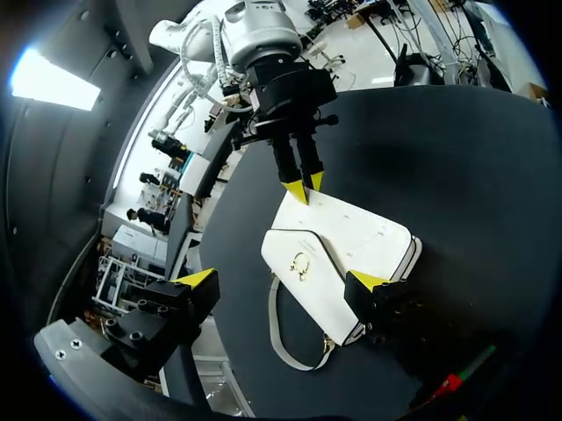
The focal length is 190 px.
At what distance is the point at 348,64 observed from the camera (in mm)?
1914

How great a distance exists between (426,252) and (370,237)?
0.08 metres

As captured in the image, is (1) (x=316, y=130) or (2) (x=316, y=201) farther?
(1) (x=316, y=130)

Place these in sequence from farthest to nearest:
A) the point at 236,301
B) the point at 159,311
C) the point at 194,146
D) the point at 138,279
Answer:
the point at 194,146 → the point at 138,279 → the point at 236,301 → the point at 159,311

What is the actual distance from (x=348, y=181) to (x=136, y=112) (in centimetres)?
592.1

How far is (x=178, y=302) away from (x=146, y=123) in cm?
597.3

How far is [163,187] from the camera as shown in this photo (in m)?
4.83

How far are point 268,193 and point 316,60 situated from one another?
3.29 meters

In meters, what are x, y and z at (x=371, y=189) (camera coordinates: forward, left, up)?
(0.242, -0.128, 0.027)

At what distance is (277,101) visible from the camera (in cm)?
15.1

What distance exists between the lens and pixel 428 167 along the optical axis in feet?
0.58

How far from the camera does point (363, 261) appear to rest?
0.16m

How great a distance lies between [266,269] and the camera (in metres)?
0.36

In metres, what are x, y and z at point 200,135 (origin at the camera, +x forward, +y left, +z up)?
(4.930, 2.412, 2.216)

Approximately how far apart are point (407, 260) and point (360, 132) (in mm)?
246

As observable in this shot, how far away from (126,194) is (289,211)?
6598mm

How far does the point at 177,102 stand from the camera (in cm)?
115.8

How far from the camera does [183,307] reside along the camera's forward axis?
0.224ft

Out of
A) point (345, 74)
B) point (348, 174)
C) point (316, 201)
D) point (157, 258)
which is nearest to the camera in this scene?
point (316, 201)

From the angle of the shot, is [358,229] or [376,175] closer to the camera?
[358,229]

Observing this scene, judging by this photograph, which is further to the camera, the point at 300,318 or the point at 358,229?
the point at 300,318

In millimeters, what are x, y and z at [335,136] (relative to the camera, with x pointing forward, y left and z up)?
(345, -110, 147)

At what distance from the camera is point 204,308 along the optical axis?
8.9cm
